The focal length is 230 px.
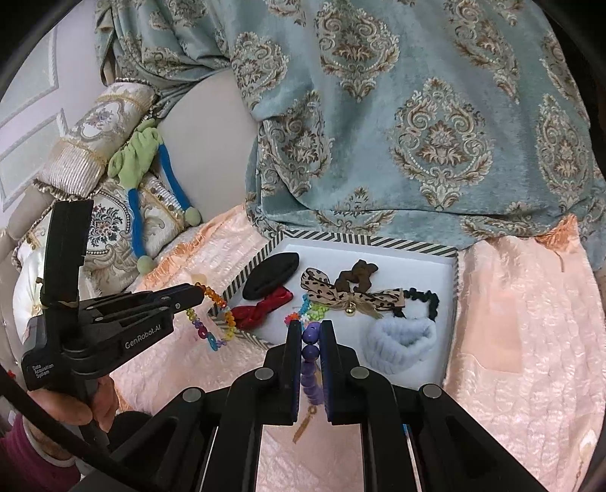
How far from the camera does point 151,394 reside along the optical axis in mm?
276

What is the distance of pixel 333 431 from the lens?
0.20m

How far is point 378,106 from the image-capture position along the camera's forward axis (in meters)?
0.36

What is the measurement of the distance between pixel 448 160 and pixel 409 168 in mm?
81

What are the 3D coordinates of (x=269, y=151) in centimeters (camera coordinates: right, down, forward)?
(-8.2, -27.1, 48.7)

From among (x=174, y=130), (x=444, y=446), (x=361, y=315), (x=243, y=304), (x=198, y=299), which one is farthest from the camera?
(x=174, y=130)

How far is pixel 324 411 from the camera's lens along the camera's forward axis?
0.714 ft

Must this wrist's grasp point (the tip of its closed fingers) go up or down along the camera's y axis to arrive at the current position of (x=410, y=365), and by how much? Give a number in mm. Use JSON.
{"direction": "down", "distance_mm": 68}

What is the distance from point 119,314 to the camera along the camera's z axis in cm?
11.9

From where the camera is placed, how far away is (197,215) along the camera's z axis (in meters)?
0.83

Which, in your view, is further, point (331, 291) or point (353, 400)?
point (331, 291)

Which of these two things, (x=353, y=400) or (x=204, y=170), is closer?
(x=353, y=400)

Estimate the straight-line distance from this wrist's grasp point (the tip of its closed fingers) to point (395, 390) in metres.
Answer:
0.07

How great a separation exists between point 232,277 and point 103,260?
1.680 ft

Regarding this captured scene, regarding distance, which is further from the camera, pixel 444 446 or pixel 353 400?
pixel 353 400

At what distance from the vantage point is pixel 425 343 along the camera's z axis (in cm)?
20.3

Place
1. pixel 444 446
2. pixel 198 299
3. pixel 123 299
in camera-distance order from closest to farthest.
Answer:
1. pixel 444 446
2. pixel 123 299
3. pixel 198 299

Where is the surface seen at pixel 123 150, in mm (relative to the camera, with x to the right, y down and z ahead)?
(-715, -466, 618)

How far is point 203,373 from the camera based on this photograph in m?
0.29

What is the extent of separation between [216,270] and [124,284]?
395 mm

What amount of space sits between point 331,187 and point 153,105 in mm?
897

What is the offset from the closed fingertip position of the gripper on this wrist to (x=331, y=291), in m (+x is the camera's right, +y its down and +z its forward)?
(0.035, -0.005, 0.182)

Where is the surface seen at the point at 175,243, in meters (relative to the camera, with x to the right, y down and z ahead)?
(-0.463, -0.089, 0.737)

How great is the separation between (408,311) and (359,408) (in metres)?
0.25

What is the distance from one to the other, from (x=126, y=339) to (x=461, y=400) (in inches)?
10.96

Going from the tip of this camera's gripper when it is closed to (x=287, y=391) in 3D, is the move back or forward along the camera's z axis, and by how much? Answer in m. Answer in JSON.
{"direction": "back", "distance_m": 0.056}

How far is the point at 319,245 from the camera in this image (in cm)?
43.5
